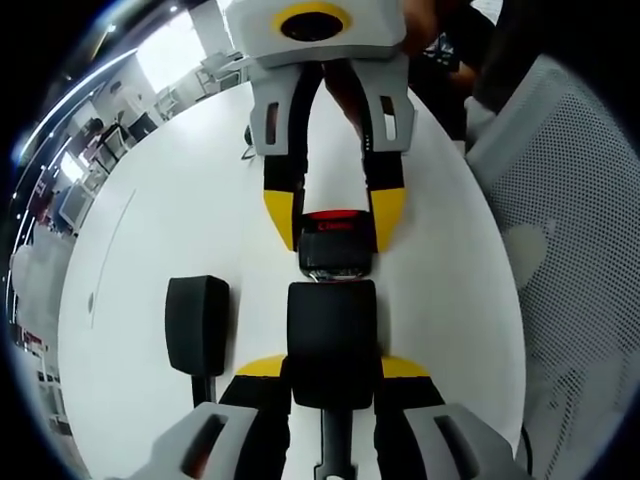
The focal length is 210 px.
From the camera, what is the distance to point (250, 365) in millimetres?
87

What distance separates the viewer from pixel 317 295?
11.3cm

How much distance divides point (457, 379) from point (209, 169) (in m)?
0.342

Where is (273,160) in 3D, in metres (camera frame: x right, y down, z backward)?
(-0.036, -0.059, -0.118)

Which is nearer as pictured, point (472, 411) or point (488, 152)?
point (472, 411)

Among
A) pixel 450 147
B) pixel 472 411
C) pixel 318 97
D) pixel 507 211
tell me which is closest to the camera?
pixel 472 411

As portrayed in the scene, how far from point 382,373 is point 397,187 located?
0.330 feet

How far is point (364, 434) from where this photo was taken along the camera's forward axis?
0.100 m

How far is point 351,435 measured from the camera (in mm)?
98

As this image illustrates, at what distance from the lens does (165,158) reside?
11.70 inches

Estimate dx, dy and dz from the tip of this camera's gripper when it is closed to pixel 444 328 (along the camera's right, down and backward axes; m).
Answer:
(0.073, -0.010, -0.007)

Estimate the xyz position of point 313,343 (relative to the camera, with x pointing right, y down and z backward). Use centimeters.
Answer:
(-0.9, 4.6, -10.4)

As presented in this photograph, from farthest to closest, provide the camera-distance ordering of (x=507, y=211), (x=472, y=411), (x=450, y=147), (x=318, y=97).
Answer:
1. (x=318, y=97)
2. (x=450, y=147)
3. (x=507, y=211)
4. (x=472, y=411)

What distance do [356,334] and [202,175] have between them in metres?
0.269

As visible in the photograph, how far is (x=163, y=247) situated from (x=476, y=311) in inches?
12.13

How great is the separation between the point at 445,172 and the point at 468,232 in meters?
0.071

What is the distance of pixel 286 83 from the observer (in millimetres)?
93

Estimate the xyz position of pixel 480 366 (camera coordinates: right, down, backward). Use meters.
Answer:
(0.104, 0.077, -0.106)

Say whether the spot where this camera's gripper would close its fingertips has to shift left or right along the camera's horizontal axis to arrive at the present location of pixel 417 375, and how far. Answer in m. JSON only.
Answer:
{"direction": "right", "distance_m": 0.034}

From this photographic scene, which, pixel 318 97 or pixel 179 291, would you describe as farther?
pixel 318 97

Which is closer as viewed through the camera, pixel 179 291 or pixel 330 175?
pixel 179 291

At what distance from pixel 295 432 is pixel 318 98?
0.421 m

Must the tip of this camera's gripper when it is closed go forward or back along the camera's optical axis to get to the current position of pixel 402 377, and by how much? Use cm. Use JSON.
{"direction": "back", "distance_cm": 3.9}

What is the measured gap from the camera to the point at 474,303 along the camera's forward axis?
4.93 inches

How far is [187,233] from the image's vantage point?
0.622 ft

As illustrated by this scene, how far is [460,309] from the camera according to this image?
126mm

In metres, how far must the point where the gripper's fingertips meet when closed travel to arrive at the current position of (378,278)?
0.059
